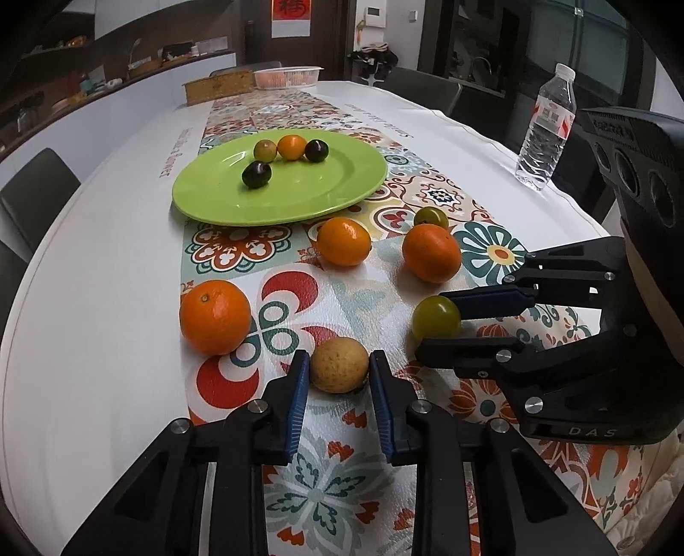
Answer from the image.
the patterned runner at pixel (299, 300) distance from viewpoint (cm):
15.5
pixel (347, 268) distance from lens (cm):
17.2
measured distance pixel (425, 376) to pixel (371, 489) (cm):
6.4
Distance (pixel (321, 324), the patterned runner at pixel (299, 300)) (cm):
2.1
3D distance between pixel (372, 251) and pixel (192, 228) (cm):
15.3
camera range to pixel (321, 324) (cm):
14.5
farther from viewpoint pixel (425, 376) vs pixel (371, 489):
pixel (425, 376)
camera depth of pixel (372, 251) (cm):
18.4
